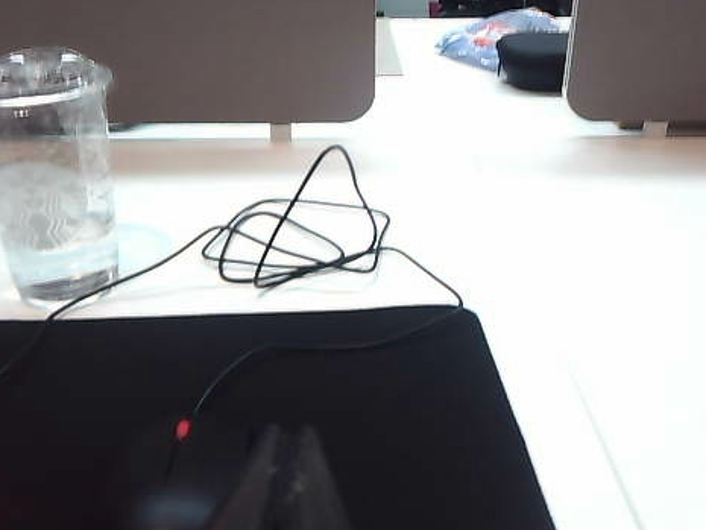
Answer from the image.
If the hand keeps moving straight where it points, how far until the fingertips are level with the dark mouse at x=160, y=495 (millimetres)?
105
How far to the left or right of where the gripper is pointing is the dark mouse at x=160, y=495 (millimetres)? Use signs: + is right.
-70
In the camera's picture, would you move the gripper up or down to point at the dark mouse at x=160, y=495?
down
